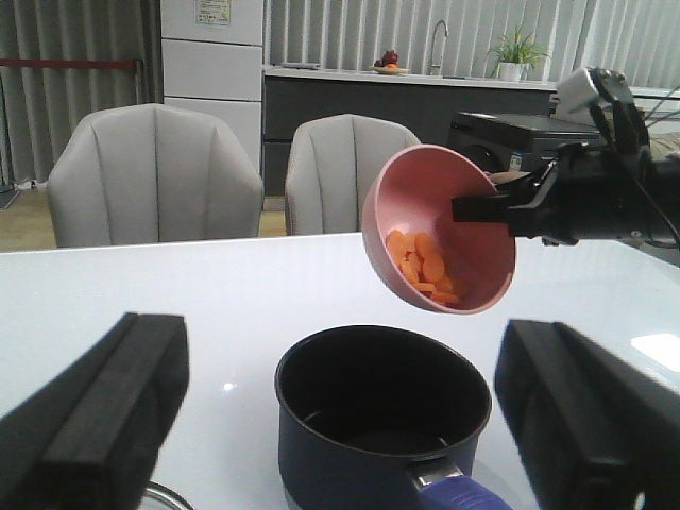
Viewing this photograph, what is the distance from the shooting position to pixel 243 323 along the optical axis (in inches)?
26.31

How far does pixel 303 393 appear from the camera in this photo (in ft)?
1.616

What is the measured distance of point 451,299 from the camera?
0.402 meters

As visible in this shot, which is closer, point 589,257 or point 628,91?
point 628,91

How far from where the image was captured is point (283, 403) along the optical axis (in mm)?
391

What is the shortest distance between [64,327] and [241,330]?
0.207 metres

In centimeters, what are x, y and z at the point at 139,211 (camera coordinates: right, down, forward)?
(-48.4, -5.1, 127.0)

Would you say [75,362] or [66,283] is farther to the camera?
[66,283]

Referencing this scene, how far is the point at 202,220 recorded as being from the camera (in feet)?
4.311

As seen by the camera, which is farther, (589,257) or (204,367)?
(589,257)

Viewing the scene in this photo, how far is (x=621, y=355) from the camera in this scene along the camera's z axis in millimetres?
678

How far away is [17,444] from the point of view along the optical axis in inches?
3.12

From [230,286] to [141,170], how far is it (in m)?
0.639

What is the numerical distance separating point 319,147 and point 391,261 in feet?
3.559

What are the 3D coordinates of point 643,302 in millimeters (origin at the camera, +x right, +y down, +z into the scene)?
(485, 110, 846)

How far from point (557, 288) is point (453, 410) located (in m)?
0.480

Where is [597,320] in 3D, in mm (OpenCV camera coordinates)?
(374, 127, 769)

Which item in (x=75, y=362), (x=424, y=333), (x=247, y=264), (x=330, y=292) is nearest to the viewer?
(x=75, y=362)

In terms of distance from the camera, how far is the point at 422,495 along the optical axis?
335 millimetres

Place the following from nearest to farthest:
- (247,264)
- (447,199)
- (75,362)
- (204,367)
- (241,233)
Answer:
(75,362)
(447,199)
(204,367)
(247,264)
(241,233)

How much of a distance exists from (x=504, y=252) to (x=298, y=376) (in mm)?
215

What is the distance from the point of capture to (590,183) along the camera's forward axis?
355 millimetres

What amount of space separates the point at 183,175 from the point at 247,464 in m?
0.972
